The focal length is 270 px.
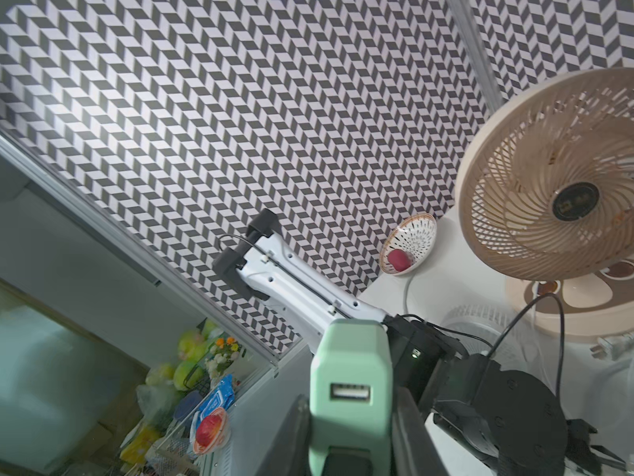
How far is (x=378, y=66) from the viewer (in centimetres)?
64.4

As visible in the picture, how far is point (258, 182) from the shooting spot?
63.8cm

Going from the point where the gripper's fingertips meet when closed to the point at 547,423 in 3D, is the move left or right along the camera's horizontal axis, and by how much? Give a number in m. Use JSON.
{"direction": "right", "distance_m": 0.158}

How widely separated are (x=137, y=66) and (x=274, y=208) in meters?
0.370

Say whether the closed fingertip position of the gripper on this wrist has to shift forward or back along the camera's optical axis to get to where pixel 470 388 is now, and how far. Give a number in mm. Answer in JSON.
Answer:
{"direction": "forward", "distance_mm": 97}

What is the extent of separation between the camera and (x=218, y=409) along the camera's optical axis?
2.205 ft

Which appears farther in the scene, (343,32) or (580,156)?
(343,32)

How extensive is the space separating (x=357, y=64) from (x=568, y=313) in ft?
1.968

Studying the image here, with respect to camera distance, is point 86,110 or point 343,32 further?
point 343,32

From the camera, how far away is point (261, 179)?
25.15 inches

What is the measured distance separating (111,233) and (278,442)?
0.656 metres

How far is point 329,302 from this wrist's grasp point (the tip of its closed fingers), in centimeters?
17.7

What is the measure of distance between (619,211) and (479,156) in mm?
187

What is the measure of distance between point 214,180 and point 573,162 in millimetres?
611

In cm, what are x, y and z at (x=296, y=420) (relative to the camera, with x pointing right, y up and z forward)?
(-0.6, -4.9, 7.6)

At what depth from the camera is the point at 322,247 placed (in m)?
0.734

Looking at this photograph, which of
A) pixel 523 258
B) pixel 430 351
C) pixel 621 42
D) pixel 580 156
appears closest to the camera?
pixel 430 351

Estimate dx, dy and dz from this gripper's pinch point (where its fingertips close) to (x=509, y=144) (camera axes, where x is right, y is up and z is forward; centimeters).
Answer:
(20.8, 14.8, 20.3)

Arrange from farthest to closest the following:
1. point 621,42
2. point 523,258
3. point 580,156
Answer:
point 621,42, point 523,258, point 580,156

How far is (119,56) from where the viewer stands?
50.4cm

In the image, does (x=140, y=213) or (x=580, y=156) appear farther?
(x=140, y=213)

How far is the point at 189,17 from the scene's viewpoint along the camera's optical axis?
0.514m

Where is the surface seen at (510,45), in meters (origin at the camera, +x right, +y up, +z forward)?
(0.473, 0.438, 0.661)

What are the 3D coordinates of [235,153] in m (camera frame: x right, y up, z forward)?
(-0.185, 0.178, 0.607)

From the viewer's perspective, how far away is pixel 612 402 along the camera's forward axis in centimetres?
31.3

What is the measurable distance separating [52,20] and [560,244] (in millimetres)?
864

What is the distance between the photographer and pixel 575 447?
222 millimetres
